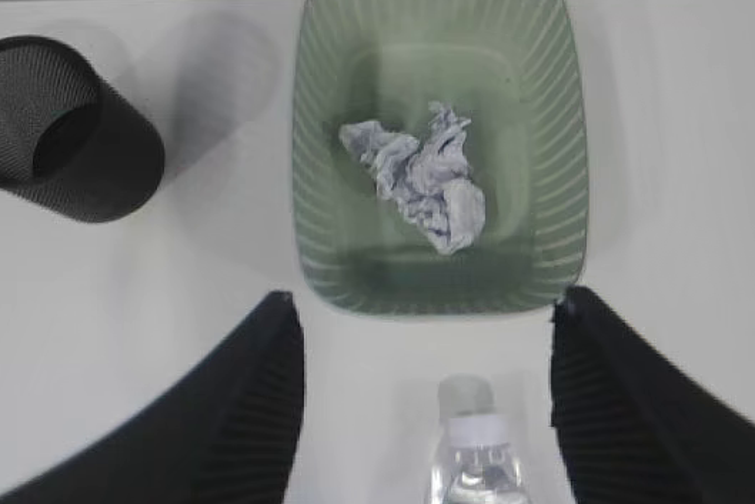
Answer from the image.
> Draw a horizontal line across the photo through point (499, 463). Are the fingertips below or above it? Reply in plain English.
In the photo, the fingertips are above point (499, 463).
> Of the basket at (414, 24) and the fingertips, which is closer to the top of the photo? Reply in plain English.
The basket at (414, 24) is nearer the top of the photo than the fingertips.
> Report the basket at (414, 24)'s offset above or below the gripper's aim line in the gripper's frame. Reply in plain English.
The TCP, moving up or down in the tool frame to center on the basket at (414, 24), needs to go 1.5 inches down.
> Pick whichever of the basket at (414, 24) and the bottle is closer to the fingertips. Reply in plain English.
Comparing distances from the fingertips to the basket at (414, 24) and to the bottle, the shorter one belongs to the bottle.
